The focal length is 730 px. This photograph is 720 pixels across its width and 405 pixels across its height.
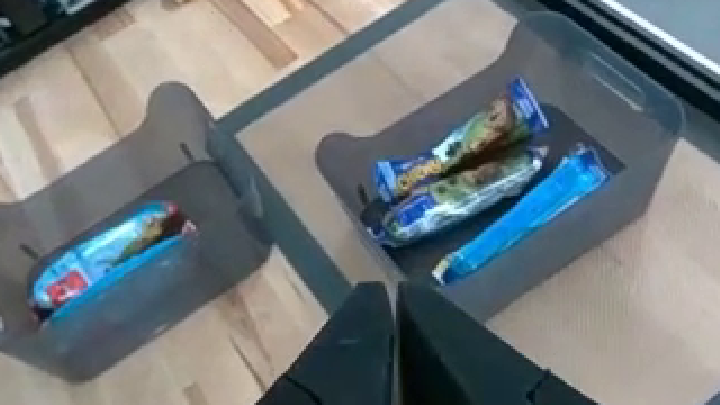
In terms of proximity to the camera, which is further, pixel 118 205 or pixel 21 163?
pixel 21 163

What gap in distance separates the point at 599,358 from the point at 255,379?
0.702 feet

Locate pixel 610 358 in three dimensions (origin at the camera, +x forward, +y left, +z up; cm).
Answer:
(43.8, -14.8, -9.2)

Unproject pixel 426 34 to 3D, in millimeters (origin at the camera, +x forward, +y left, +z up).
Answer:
(622, -55, 142)

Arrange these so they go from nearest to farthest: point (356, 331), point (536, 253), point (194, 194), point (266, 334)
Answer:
point (356, 331)
point (536, 253)
point (266, 334)
point (194, 194)

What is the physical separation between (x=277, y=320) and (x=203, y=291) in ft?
0.184

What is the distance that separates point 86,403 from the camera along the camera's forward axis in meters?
0.488

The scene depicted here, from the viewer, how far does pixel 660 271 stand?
1.521 feet

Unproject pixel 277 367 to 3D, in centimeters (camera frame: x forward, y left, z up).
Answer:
(47.7, 5.4, -10.7)

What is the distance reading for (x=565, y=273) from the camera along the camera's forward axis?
475mm

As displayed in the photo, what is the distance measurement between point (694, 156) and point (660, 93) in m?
0.085

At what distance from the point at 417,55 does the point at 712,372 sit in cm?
32.7

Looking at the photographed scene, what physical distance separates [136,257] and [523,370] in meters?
0.473

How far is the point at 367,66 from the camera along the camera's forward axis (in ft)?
2.018

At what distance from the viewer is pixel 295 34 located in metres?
0.654

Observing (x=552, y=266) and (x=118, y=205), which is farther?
(x=118, y=205)

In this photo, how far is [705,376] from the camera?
42.2 centimetres

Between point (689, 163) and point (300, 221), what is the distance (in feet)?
0.894

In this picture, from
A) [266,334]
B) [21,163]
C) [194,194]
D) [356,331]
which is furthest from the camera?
[21,163]

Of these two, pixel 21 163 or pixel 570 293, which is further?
pixel 21 163

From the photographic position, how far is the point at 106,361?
49.4 centimetres

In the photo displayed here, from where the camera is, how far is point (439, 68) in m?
0.598

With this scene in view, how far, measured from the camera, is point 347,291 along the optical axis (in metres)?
0.499
